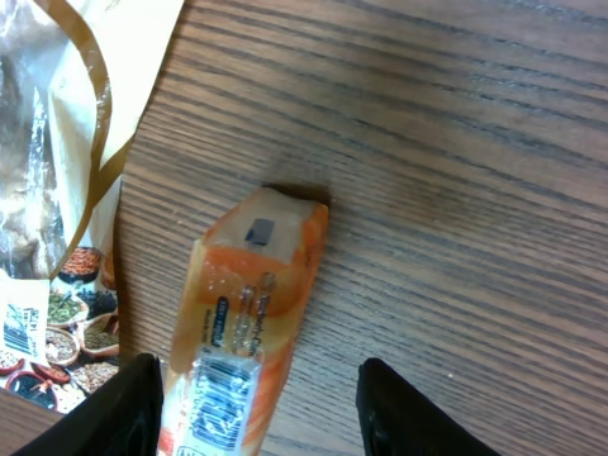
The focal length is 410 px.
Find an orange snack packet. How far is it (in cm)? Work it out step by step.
Location: (260, 248)
Opposite edges: (181, 312), (293, 344)
Span in the image = √((293 − 181)² + (344 − 312)²) = 116 px
Real span ≈ 2.8 cm
Distance = focal length × real span ÷ span in the image = 410 × 2.8 ÷ 116 = 9.9 cm
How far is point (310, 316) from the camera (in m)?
0.145
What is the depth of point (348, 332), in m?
0.143
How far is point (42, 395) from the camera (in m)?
0.168
